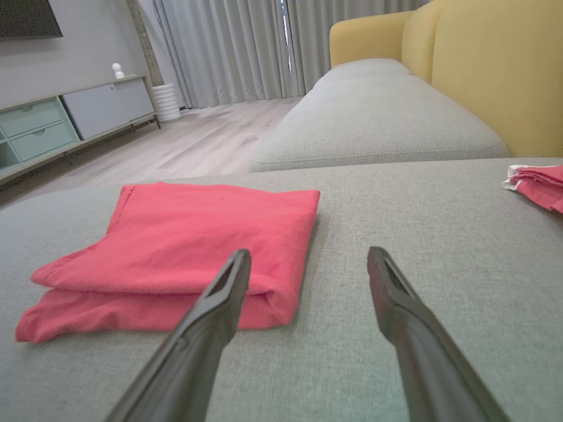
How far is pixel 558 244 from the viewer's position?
20.3 cm

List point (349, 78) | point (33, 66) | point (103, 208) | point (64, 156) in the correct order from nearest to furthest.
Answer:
point (103, 208)
point (349, 78)
point (33, 66)
point (64, 156)

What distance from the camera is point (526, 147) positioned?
1.697 feet

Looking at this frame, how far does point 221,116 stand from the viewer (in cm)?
309.2

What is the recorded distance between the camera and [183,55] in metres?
3.72

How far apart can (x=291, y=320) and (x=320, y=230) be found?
0.11 metres

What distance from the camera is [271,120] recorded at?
2.58 m

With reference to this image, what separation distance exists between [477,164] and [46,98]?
8.214 feet

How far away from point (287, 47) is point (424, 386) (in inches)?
151.04

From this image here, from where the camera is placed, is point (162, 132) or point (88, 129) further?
point (162, 132)

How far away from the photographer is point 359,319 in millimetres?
179

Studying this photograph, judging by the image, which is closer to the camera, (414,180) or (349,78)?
(414,180)

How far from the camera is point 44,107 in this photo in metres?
1.99

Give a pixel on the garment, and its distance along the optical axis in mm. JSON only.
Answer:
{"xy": [187, 246], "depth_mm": 221}

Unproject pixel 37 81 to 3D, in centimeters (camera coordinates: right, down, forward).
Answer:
(-180.0, -95.5, 227.8)

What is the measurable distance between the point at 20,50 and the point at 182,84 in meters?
1.88

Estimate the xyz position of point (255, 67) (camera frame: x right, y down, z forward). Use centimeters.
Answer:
(-30.1, -169.4, 358.6)

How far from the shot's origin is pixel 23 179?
2.14 meters
